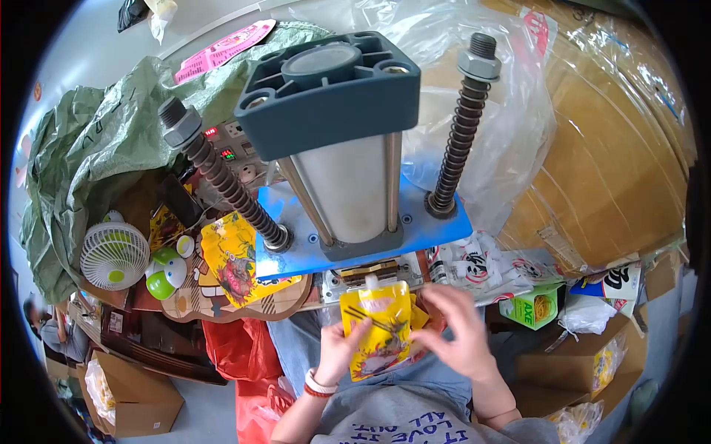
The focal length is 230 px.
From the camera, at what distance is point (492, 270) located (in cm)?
38.8

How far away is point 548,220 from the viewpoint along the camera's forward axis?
0.719 ft

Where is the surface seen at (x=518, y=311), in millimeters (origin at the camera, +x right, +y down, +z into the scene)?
(374, 218, 396)

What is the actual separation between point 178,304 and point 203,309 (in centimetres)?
11.0

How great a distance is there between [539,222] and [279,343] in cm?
56.9

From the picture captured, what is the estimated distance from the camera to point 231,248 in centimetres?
43.5

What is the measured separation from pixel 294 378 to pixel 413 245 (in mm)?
461

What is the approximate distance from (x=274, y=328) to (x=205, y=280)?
217 millimetres

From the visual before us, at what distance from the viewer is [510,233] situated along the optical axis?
30.4cm

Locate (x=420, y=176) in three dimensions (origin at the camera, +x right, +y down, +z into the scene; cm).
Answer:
(6.5, -4.3, 22.7)

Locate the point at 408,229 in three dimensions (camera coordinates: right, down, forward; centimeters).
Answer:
(5.1, 1.2, 22.8)

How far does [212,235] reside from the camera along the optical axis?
1.427ft

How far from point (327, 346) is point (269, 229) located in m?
0.222

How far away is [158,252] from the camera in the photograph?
18.34 inches

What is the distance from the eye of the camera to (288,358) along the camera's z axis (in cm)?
43.6

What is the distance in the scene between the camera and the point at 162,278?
44.1 centimetres

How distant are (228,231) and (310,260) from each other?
32.4 centimetres

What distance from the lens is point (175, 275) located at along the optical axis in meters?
0.457
